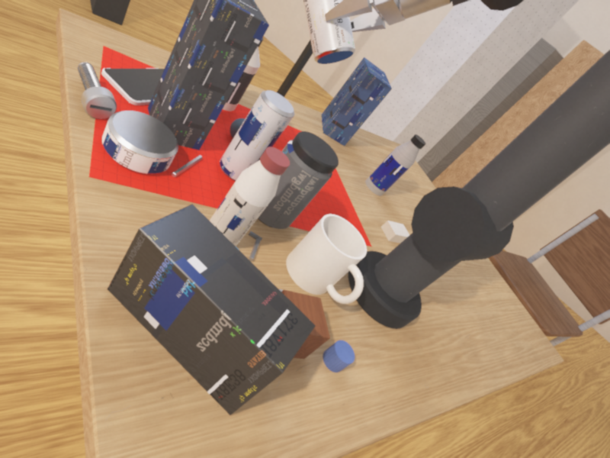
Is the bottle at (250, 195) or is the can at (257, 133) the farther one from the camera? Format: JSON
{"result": "can"}
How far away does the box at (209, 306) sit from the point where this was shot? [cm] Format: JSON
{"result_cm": 31.2}
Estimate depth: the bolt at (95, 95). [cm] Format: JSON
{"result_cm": 47.7}
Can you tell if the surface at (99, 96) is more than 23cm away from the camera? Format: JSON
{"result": true}
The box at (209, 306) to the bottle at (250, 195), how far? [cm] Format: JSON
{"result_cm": 15.2}
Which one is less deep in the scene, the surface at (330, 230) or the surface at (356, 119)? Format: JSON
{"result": "surface at (330, 230)"}
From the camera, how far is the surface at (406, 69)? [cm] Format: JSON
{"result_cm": 205.2}
